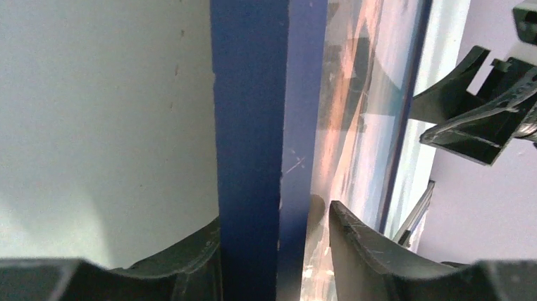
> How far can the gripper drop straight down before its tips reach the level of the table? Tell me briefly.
The tips are 4.1 centimetres up.
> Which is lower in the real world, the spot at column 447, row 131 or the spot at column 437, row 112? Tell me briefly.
It's the spot at column 437, row 112.
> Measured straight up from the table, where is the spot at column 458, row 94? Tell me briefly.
It's 5.8 centimetres up.
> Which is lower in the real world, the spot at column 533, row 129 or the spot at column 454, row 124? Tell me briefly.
The spot at column 454, row 124 is lower.
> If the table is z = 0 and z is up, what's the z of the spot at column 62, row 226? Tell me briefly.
Its height is 0.0 centimetres.
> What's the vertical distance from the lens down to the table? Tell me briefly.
The camera is at 11.6 centimetres.
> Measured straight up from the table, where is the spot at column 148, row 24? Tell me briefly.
It's 0.0 centimetres up.
